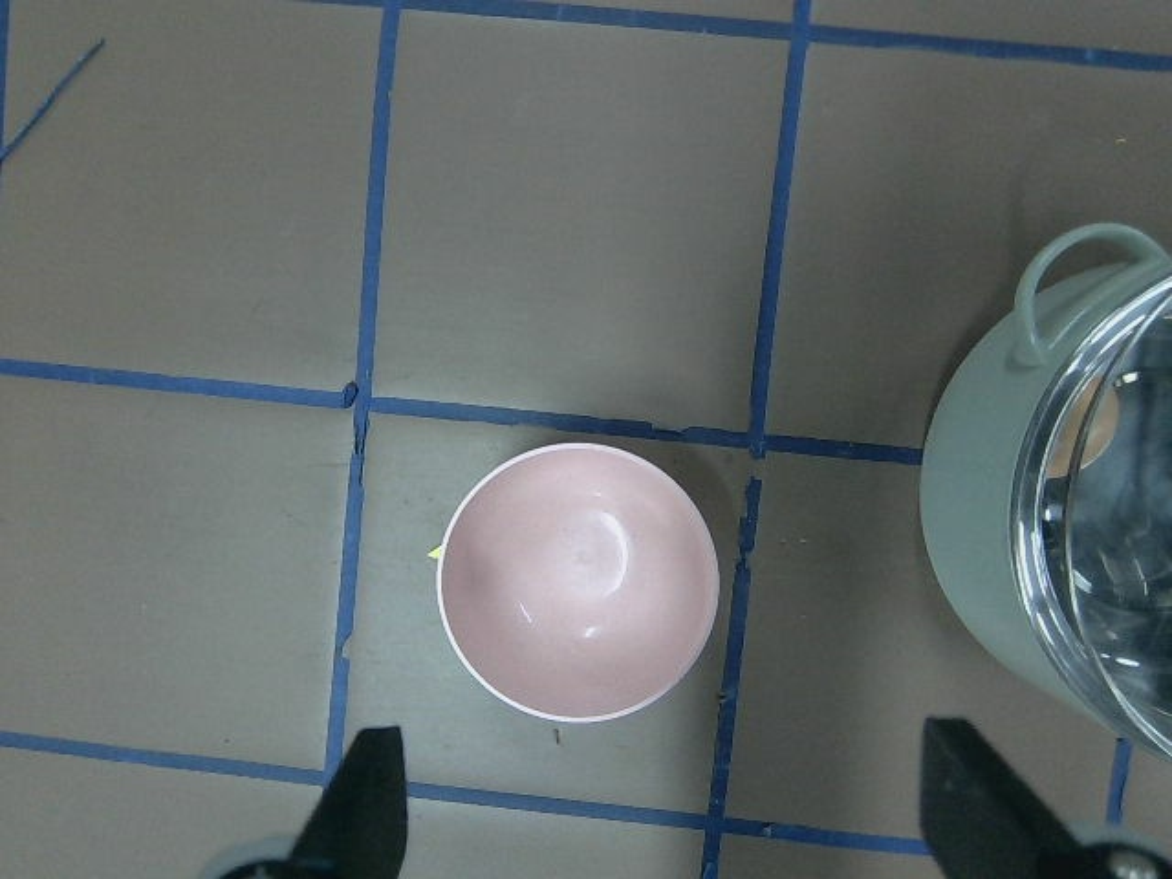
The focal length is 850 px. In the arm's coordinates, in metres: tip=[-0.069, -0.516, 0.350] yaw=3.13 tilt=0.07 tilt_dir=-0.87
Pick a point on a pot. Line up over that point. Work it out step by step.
Pot: at (1048, 449)
Where the gripper would land: (638, 510)
Error right in the picture ≈ 0.182 m
Error up in the picture ≈ 0.041 m
Picture right, in the arm's axes = (cos(yaw), sin(yaw)) = (cos(3.13), sin(3.13)) = (-1.000, 0.012)
Picture up, in the arm's axes = (-sin(yaw), cos(yaw)) = (-0.012, -1.000)
Move = error right × picture right + error up × picture up = 0.182 × (-1.000, 0.012) + 0.041 × (-0.012, -1.000) = (-0.182, -0.039) m
Target = tip + move = (-0.069, -0.516) + (-0.182, -0.039) = (-0.251, -0.555) m
Length of the move = √((-0.182)² + (-0.039)²) = 0.186 m
Lined up to begin with (within 0.02 m)? 0.186 ≥ 0.02, so no
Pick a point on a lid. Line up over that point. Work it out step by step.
Lid: at (1105, 511)
Where the gripper would land: (638, 510)
Error right in the picture ≈ 0.255 m
Error up in the picture ≈ 0.001 m
Picture right, in the arm's axes = (cos(yaw), sin(yaw)) = (cos(3.13), sin(3.13)) = (-1.000, 0.012)
Picture up, in the arm's axes = (-sin(yaw), cos(yaw)) = (-0.012, -1.000)
Move = error right × picture right + error up × picture up = 0.255 × (-1.000, 0.012) + 0.001 × (-0.012, -1.000) = (-0.255, 0.002) m
Target = tip + move = (-0.069, -0.516) + (-0.255, 0.002) = (-0.324, -0.514) m
Length of the move = √((-0.255)² + 0.002²) = 0.255 m
Lined up to begin with (within 0.02 m)? 0.255 ≥ 0.02, so no
